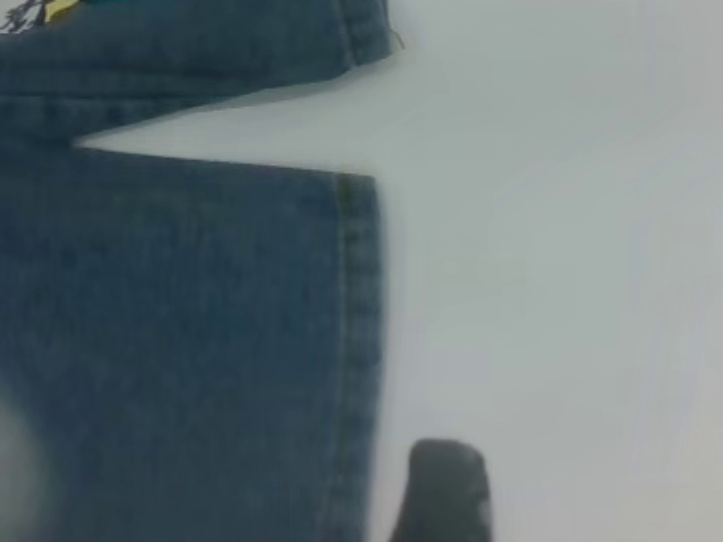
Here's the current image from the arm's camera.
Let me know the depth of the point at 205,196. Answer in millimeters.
Roughly 478 millimeters.

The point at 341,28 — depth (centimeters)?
49.1 centimeters from the camera.

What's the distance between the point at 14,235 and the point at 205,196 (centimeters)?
Roughly 7.8 centimeters in a straight line.

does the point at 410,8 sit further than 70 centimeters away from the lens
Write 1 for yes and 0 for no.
0

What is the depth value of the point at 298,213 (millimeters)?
Around 472 millimeters.

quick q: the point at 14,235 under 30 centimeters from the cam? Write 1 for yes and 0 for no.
0

